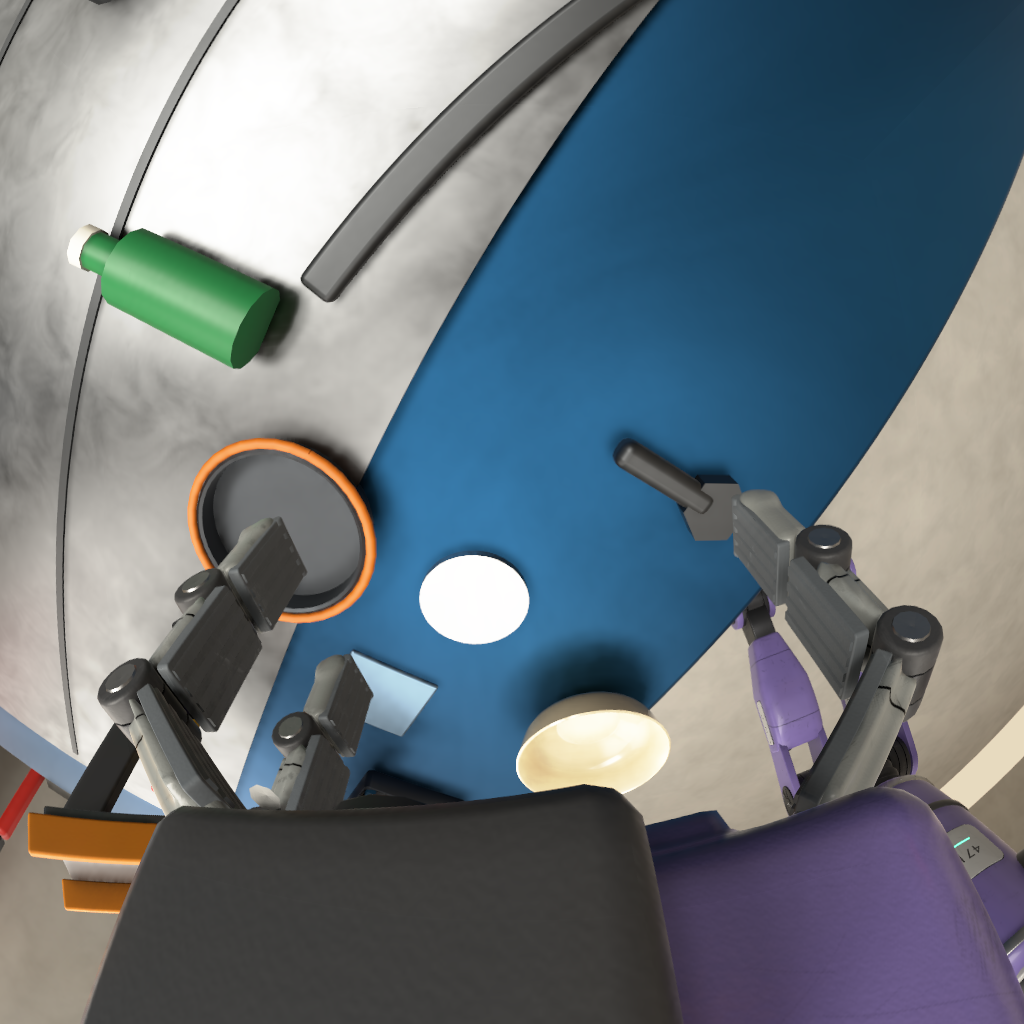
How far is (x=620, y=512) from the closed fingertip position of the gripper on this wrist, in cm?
25.9

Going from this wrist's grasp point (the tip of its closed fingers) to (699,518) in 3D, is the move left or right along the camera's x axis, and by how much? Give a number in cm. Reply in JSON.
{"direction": "right", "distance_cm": 14.0}

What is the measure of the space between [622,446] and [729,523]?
4.36 inches

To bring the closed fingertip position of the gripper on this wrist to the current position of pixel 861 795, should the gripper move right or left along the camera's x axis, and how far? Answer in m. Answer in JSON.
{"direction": "right", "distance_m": 0.028}

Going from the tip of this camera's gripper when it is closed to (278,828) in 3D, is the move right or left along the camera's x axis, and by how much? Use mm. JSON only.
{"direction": "left", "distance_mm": 17}

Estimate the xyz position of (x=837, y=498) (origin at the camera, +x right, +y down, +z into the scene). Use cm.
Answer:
(101.8, -4.2, 140.9)

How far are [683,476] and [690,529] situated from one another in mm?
45

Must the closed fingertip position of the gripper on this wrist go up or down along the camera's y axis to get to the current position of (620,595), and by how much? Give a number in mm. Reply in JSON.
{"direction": "down", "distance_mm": 53}

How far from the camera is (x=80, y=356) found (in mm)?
311

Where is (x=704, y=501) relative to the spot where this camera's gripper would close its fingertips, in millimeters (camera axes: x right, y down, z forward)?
(141, -26, 219)

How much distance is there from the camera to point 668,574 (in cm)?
42.6

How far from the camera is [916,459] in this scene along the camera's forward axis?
1355mm

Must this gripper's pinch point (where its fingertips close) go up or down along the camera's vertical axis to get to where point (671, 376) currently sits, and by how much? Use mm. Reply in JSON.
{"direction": "up", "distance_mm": 115}

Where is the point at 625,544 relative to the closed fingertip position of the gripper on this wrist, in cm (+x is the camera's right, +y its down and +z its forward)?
(8.8, 0.8, 25.9)

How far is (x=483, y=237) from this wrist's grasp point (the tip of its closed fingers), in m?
0.245

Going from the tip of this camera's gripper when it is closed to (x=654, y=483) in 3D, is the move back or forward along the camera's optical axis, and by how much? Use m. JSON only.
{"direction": "forward", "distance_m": 0.213}

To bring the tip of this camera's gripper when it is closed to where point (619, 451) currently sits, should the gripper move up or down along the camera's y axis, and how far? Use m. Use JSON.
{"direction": "up", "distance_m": 0.061}

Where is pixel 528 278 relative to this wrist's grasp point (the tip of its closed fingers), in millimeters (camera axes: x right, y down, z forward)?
(7, -173, 168)

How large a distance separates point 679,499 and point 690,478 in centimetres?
1.8

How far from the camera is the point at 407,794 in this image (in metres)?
0.528
